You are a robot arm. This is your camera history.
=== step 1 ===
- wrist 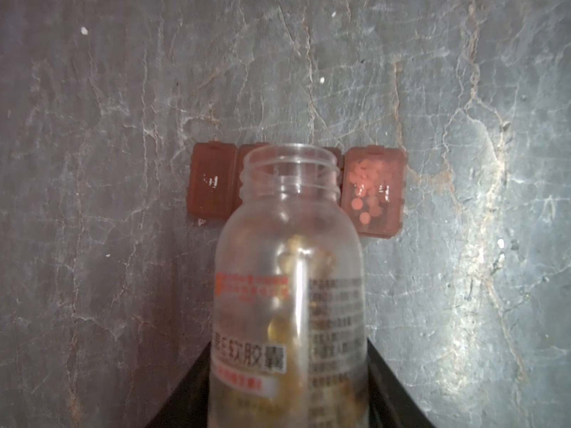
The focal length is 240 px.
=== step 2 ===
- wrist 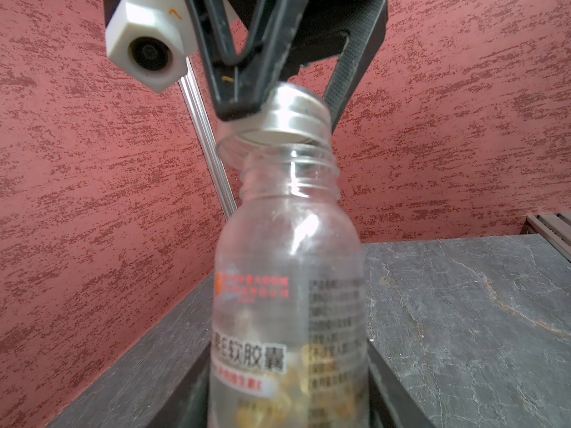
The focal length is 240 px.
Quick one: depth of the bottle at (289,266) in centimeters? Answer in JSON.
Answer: {"value_cm": 6.2}
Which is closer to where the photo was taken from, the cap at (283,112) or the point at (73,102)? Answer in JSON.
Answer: {"value": "cap at (283,112)"}
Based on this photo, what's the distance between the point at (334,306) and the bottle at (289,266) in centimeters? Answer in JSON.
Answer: {"value_cm": 1.5}
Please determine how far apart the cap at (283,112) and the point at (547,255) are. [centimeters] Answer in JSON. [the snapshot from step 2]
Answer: {"value_cm": 53.4}
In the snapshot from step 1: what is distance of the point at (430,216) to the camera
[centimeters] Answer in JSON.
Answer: {"value_cm": 12.8}
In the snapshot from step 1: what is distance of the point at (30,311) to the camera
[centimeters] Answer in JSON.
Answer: {"value_cm": 19.5}
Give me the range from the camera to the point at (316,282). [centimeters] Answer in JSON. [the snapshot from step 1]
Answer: {"value_cm": 6.2}
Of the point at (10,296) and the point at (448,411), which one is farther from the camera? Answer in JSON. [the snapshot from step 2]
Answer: {"value": "point at (10,296)"}
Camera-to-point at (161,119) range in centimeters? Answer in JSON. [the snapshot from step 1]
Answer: {"value_cm": 17.3}
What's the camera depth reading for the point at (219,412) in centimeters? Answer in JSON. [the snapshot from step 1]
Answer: {"value_cm": 6.3}
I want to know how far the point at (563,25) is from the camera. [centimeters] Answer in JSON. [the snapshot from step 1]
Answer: {"value_cm": 11.7}
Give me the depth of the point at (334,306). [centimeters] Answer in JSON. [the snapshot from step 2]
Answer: {"value_cm": 6.3}
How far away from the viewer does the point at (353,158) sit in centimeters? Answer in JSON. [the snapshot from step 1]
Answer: {"value_cm": 11.6}
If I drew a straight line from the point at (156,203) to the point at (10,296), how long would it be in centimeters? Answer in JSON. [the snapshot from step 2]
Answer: {"value_cm": 27.5}
